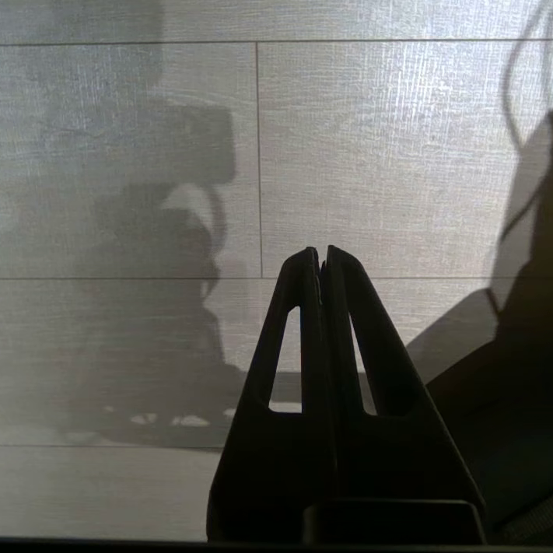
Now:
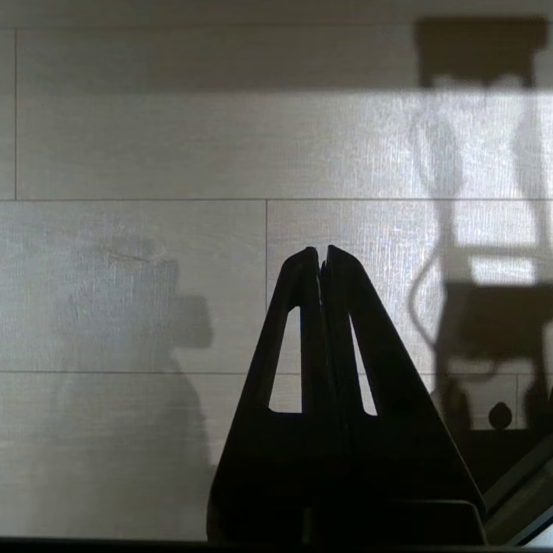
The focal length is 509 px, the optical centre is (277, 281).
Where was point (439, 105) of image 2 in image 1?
out of view
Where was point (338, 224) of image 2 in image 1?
[361, 80]
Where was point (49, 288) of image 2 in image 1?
out of view
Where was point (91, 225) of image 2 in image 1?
[6, 84]
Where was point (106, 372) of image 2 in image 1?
[64, 279]
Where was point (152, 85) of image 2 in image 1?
out of view
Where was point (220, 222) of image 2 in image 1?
[191, 77]
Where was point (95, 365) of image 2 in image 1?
[48, 270]
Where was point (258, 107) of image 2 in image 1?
out of view
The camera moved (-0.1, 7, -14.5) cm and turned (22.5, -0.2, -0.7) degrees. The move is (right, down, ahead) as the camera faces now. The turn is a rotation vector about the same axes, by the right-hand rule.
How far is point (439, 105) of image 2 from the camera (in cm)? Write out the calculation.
In image 1: out of view, so can't triangulate
Depth ≈ 56.0 cm
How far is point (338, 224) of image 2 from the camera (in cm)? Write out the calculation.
In image 1: (361, 80)
Lens distortion: small
Without the rotation = (361, 80) rotated by (-22.5, 0.2, 0.7) degrees = (358, 290)
Disparity in y = 290 - 224 = 66 px
Pixels from centre = 290 - 281 = 9 px
Depth = (focal length * move down - pixels from centre * move ahead) / disparity = (509 * 7 - 9 * (-14.5)) / 66 = (3563 - (-130.5)) / 66 = 3693.5 / 66 = 56.0 cm
